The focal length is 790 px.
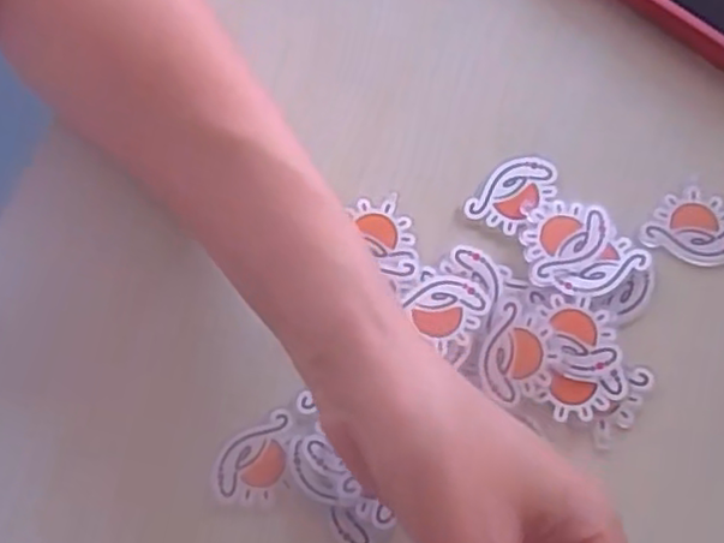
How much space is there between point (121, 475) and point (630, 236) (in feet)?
0.718

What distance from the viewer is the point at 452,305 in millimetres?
303

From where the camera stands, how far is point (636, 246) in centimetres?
31.6

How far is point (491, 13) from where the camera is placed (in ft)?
1.122

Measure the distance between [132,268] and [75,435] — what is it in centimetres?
6.9

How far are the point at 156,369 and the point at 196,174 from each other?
0.097 metres

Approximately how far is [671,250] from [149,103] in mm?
207

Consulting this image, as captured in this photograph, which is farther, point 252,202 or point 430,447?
point 252,202

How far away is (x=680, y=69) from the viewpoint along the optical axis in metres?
0.333

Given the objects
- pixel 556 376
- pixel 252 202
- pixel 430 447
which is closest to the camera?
pixel 430 447

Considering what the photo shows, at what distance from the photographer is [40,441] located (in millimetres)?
299

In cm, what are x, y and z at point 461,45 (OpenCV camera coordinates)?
(4.2, -9.5, 33.8)

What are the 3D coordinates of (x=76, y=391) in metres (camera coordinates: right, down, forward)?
(-0.113, 0.047, 0.307)

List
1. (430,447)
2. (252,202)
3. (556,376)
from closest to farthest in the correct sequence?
(430,447), (252,202), (556,376)

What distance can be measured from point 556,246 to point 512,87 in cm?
7.0

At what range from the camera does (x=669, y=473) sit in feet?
0.991

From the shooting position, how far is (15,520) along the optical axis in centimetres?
28.9

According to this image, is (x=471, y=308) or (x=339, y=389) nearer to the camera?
(x=339, y=389)

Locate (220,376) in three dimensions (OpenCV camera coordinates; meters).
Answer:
(-0.057, 0.042, 0.315)

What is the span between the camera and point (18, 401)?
11.84 inches

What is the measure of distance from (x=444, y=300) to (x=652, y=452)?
96 mm

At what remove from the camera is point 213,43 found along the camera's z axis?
269mm

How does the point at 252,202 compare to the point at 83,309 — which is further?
the point at 83,309
